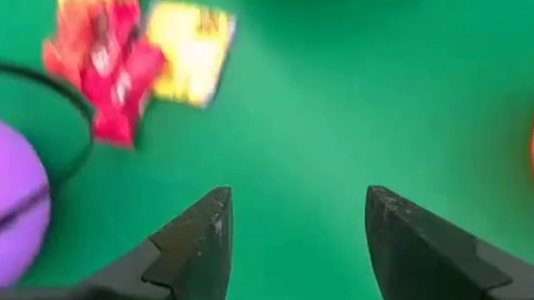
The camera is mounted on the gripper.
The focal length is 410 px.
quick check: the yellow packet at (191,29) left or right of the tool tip Left.
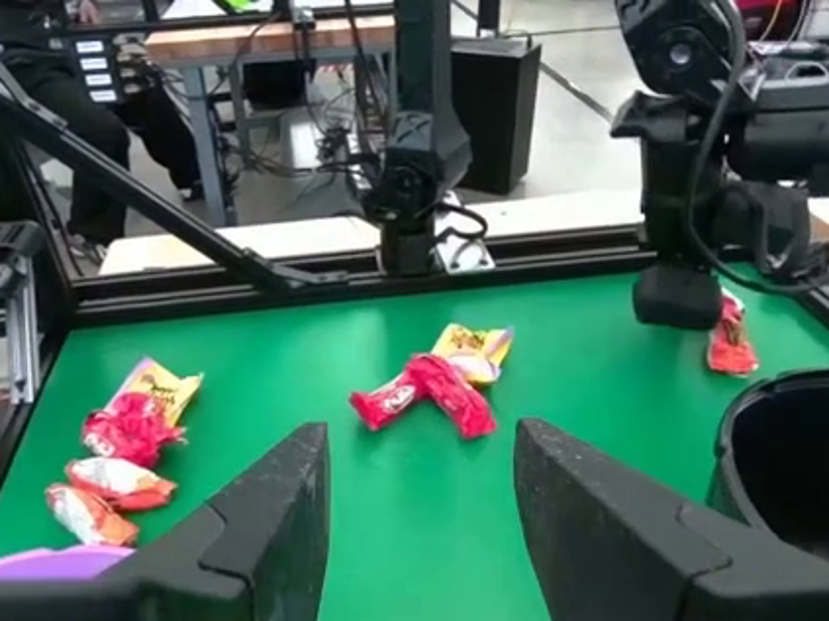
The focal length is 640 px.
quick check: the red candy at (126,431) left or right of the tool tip Left.
